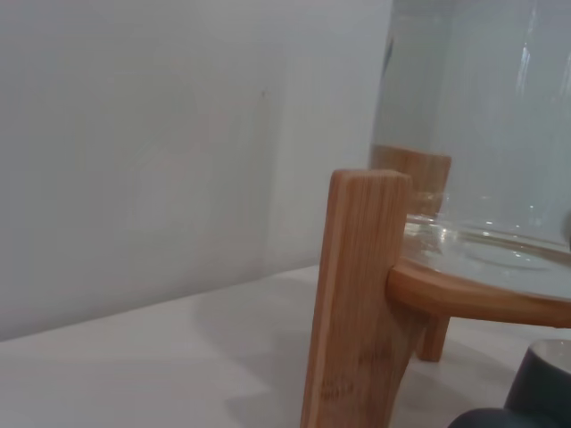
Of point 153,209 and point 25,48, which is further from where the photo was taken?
point 153,209

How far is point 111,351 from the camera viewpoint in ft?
1.209

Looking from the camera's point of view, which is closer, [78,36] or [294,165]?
[78,36]

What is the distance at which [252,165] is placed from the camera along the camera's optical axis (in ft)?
1.602

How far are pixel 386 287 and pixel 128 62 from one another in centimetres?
23.5

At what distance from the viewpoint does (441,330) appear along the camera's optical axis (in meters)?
0.437

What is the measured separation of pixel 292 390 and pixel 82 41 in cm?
26.0

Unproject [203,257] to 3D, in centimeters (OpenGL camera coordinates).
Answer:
(-6.6, -3.6, -47.6)

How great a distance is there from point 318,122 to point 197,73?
158mm

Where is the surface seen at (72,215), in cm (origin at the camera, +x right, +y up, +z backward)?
(-14.3, 0.1, -37.7)

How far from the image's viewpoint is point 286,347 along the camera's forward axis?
0.408 metres

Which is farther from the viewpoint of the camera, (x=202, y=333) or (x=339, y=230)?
(x=202, y=333)

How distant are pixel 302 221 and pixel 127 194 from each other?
0.210m

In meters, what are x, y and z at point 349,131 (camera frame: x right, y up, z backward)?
(0.074, 0.090, -0.577)

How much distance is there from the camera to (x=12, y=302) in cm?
36.8

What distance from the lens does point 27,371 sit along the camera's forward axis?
33.6 centimetres

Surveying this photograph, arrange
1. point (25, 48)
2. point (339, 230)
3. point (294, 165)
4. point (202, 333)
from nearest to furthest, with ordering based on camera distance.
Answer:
1. point (339, 230)
2. point (25, 48)
3. point (202, 333)
4. point (294, 165)

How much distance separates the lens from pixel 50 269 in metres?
0.379

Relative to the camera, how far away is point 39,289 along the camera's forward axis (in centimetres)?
37.8

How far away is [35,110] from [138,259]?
0.460 feet

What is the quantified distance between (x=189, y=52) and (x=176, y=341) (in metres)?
0.213

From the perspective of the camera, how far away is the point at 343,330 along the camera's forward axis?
25.2 cm

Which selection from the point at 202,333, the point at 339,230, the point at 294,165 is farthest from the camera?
the point at 294,165
